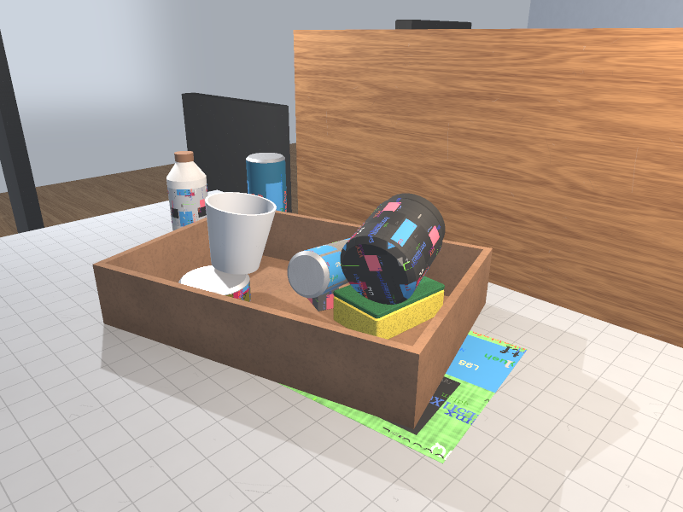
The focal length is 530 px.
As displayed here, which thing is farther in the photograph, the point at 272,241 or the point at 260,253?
the point at 272,241

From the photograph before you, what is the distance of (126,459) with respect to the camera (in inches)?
16.32

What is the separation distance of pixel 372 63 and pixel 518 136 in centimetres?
34.6

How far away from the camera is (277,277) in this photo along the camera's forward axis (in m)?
0.721

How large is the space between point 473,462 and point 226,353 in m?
0.255

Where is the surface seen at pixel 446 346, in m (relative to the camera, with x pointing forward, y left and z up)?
(0.506, -0.102, -0.088)

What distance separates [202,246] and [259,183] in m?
0.193

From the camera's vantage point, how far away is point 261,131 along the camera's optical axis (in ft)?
8.019

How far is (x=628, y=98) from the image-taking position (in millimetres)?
755

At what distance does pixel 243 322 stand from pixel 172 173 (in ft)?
1.457

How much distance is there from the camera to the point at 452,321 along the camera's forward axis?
0.506 m

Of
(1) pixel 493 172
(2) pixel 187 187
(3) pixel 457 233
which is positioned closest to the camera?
(2) pixel 187 187

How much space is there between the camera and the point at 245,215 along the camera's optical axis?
60.2 cm

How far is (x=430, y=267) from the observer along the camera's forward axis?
0.670 m

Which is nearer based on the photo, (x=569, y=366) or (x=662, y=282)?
(x=569, y=366)

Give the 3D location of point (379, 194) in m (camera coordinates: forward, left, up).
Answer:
(1.141, -0.082, 0.132)

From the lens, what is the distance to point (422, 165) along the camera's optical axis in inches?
40.96
